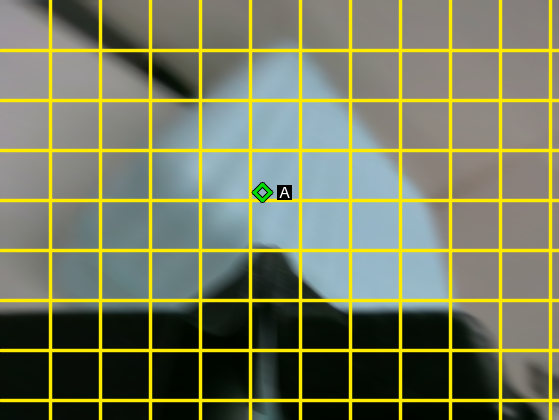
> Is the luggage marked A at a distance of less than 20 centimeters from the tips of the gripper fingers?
yes
